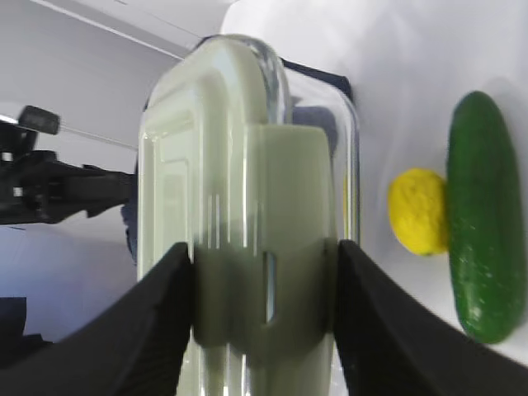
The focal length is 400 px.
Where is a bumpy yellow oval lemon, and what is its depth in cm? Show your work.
Location: (417, 193)
Endpoints: (415, 168), (419, 254)
Apparent size = √((419 − 415)² + (254 − 168)²) = 86 px
Real size ≈ 6.5 cm
Depth = focal length × real size ÷ apparent size = 400 × 6.5 ÷ 86 = 30.2 cm
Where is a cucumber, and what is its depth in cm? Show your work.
Location: (484, 212)
Endpoints: (477, 91), (492, 342)
Apparent size = √((492 − 477)² + (342 − 91)²) = 251 px
Real size ≈ 17.3 cm
Depth = focal length × real size ÷ apparent size = 400 × 17.3 ÷ 251 = 27.6 cm
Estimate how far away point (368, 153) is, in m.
0.411
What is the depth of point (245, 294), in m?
0.100
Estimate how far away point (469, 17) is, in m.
0.350
